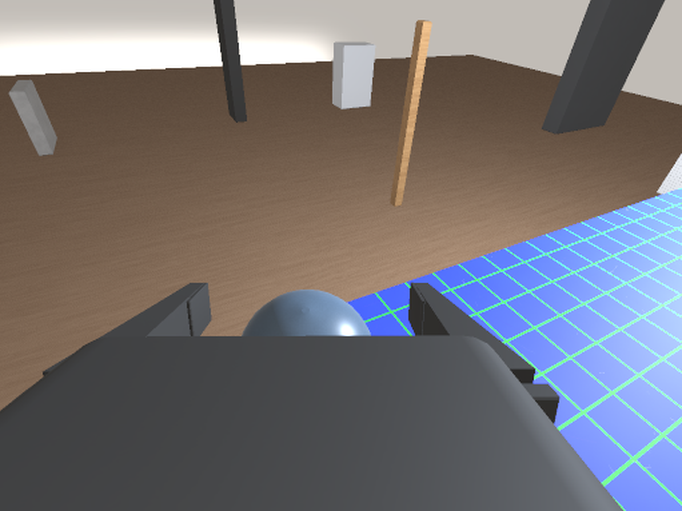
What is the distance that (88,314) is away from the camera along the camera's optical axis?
105.7cm

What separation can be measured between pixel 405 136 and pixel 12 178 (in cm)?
182.7

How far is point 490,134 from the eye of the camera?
251.4cm

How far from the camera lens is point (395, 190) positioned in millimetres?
1594

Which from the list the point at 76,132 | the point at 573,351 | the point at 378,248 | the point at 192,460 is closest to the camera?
the point at 192,460

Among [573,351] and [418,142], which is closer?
[573,351]

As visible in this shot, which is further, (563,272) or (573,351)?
(563,272)

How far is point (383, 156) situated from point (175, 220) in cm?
120.4

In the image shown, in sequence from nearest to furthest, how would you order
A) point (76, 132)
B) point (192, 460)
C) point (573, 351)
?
point (192, 460)
point (573, 351)
point (76, 132)

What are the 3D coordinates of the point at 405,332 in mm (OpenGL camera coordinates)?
(44, -52, -244)

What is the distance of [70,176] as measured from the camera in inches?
68.21

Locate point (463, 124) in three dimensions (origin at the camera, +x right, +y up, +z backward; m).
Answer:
(0.907, 0.965, -2.655)

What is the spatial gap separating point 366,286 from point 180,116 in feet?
6.81

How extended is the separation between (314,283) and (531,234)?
958 mm

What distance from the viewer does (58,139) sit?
6.865 feet

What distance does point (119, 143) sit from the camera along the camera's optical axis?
2.09 metres

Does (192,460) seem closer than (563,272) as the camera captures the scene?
Yes

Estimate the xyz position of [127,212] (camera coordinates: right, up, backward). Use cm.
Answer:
(-89.1, 17.8, -150.2)

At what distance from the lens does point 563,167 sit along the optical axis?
2.10m

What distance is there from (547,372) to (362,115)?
2.75m

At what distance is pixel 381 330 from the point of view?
0.805ft

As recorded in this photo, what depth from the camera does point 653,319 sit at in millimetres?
265

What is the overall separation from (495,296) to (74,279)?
52.45 inches
